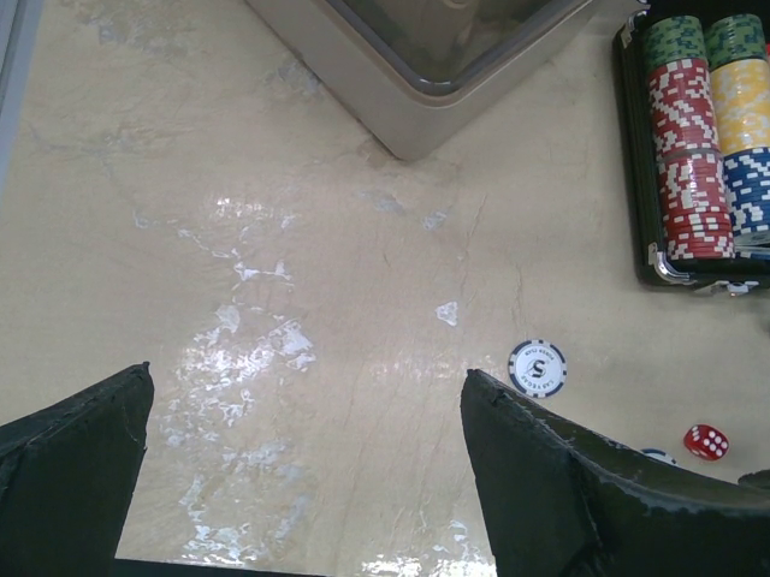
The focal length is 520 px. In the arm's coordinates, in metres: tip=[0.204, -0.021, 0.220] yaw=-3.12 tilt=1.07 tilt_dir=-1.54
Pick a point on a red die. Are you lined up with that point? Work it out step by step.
Red die: pixel (708, 444)
Going straight down, the gripper lands at: (324, 399)
Gap right in the image ≈ 0.252 m
Gap up in the image ≈ -0.029 m
Image right, in the arm's axes = (cos(yaw), sin(yaw)) = (cos(-3.12), sin(-3.12)) = (-1.000, -0.022)
Image up, in the arm's axes = (-sin(yaw), cos(yaw)) = (0.022, -1.000)
Move = gap right · image right + gap up · image up = 0.252 · (-1.000, -0.022) + (-0.029) · (0.022, -1.000) = (-0.253, 0.023) m
Target = tip + move = (0.204, -0.021) + (-0.253, 0.023) = (-0.049, 0.002) m
Length of the move = √((-0.253)² + 0.023²) = 0.254 m
Lined up (within 0.02 m)? 0.254 ≥ 0.02, so no
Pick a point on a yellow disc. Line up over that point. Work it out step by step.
Yellow disc: pixel (742, 78)
Going straight down, the gripper lands at: (324, 399)
Gap right in the image ≈ 0.292 m
Gap up in the image ≈ 0.218 m
Image right, in the arm's axes = (cos(yaw), sin(yaw)) = (cos(-3.12), sin(-3.12)) = (-1.000, -0.022)
Image up, in the arm's axes = (-sin(yaw), cos(yaw)) = (0.022, -1.000)
Move = gap right · image right + gap up · image up = 0.292 · (-1.000, -0.022) + 0.218 · (0.022, -1.000) = (-0.287, -0.224) m
Target = tip + move = (0.204, -0.021) + (-0.287, -0.224) = (-0.083, -0.245) m
Length of the move = √((-0.287)² + (-0.224)²) = 0.364 m
Lined up to begin with (within 0.02 m)? 0.364 ≥ 0.02, so no
